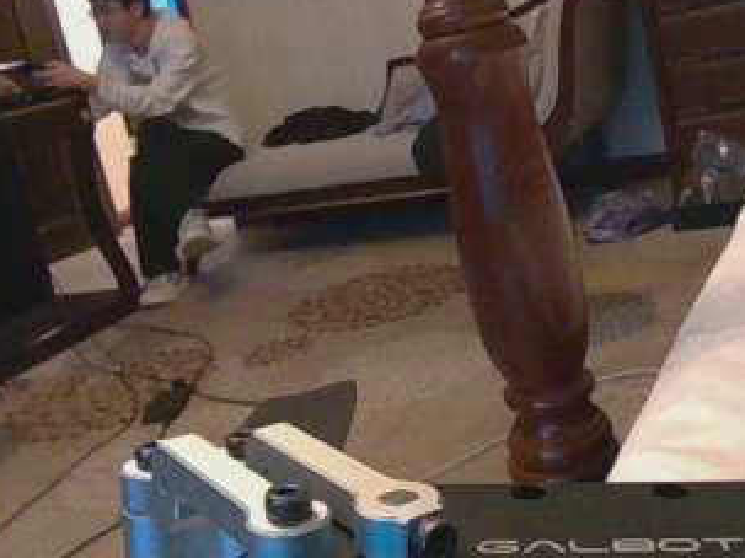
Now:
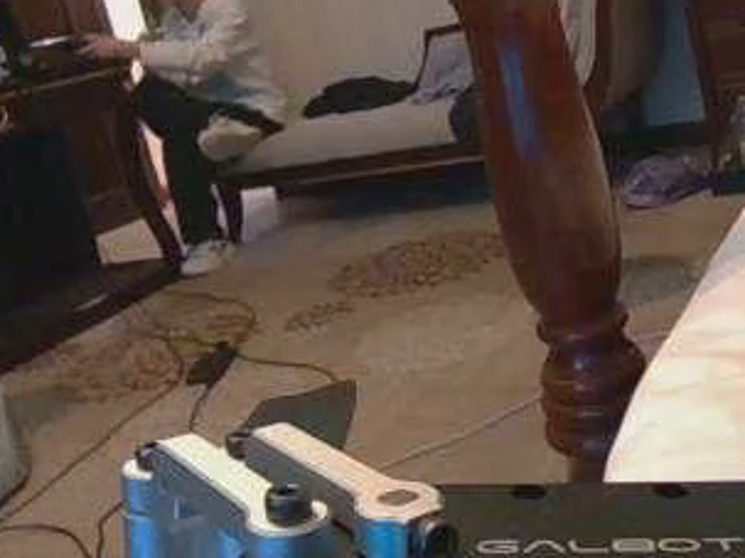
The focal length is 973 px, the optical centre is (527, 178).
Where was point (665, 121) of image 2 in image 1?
[626, 154]
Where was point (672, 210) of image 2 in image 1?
[633, 244]
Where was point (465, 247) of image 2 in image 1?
[427, 281]
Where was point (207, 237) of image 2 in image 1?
[164, 269]
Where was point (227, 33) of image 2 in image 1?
[187, 62]
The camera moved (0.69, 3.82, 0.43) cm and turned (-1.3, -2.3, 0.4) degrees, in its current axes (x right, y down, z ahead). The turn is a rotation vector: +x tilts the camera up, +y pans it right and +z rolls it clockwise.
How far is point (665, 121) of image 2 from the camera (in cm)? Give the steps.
Same point in image 1: (626, 154)
Lens distortion: small
With the camera's turn undone = (626, 154) rotated by (1.3, 2.3, -0.4) degrees = (665, 131)
Disparity in y = 131 − 121 = 10 px
Pixels from centre = 131 − 178 = -47 px
Depth = (focal length × move down − pixels from centre × move ahead) ÷ disparity = (973 × 3.82 − (-47) × 0.43) ÷ 10 = (3716.86 − (-20.21)) ÷ 10 = 3737.07 ÷ 10 = 373.7 cm
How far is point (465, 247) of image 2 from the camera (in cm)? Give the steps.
Same point in image 1: (427, 281)
Lens distortion: small
With the camera's turn undone = (427, 281) rotated by (1.3, 2.3, -0.4) degrees = (467, 259)
Disparity in y = 259 − 247 = 12 px
Pixels from centre = 259 − 178 = 81 px
Depth = (focal length × move down − pixels from centre × move ahead) ÷ disparity = (973 × 3.82 − 81 × 0.43) ÷ 12 = (3716.86 − 34.83) ÷ 12 = 3682.03 ÷ 12 = 306.8 cm
